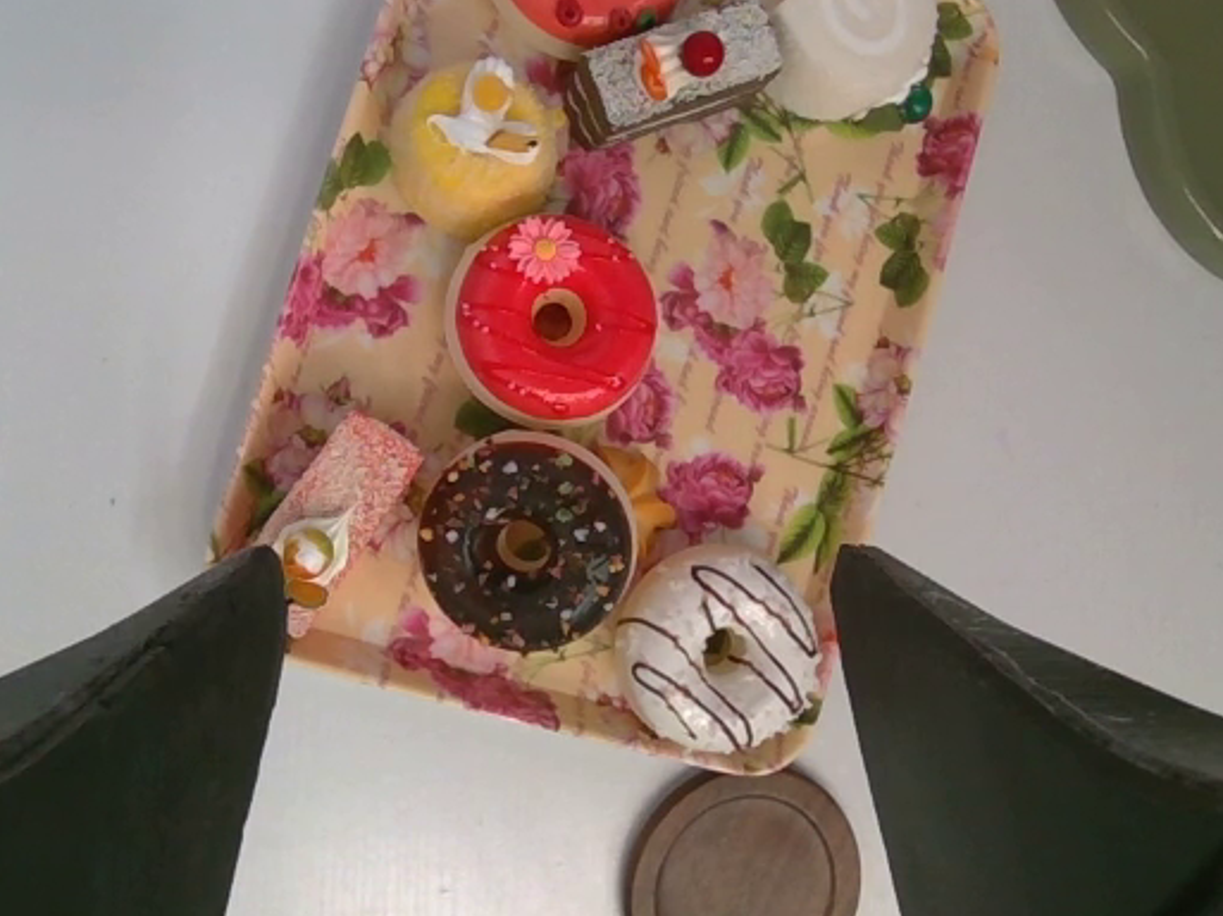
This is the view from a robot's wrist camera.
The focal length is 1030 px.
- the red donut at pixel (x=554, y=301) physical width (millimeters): 64
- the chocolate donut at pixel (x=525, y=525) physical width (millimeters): 65
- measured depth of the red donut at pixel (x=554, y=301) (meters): 0.33
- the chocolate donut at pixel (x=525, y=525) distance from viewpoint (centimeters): 33
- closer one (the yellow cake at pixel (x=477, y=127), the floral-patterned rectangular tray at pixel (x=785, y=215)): yellow cake
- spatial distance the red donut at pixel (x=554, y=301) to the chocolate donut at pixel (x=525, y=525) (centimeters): 7
